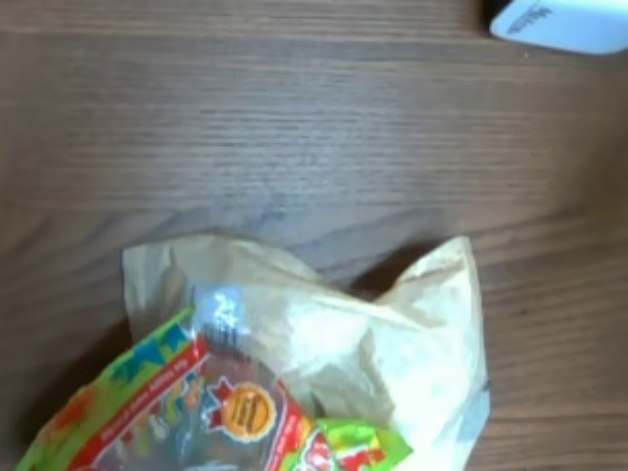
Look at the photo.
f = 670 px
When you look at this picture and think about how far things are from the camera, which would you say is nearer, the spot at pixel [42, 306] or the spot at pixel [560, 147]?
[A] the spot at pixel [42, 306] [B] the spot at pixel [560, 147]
[A]
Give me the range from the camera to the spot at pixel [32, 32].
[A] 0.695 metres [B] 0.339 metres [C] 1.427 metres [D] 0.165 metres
[B]
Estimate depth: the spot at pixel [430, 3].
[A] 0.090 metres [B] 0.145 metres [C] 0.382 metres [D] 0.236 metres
[C]
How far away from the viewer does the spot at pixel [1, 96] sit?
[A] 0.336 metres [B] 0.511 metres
[A]
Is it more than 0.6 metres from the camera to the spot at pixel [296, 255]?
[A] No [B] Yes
[A]
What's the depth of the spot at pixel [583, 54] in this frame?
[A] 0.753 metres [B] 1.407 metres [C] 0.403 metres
[C]
